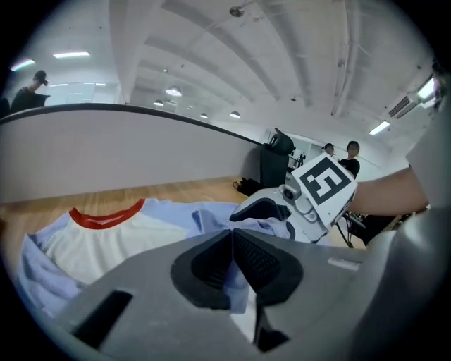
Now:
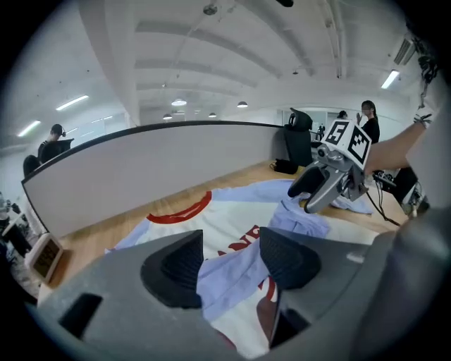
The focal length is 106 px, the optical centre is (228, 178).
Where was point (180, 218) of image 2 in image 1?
[96, 224]
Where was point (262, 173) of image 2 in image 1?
[221, 189]
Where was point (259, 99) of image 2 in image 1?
[253, 114]
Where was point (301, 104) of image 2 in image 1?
[289, 130]
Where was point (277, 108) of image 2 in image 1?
[267, 128]
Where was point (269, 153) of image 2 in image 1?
[240, 169]
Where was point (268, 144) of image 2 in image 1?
[240, 159]
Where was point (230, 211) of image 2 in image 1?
[152, 233]
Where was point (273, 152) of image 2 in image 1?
[244, 169]
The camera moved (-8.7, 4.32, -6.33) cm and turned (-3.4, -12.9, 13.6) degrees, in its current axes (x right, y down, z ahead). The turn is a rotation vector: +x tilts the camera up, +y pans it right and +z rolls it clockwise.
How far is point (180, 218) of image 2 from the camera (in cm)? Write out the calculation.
Match in image 1: (96, 224)
Lens distortion: too large to triangulate
Depth ≈ 24.7 cm
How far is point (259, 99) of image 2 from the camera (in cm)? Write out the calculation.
Match in image 1: (253, 114)
Lens distortion: too large to triangulate
Depth ≈ 461.9 cm
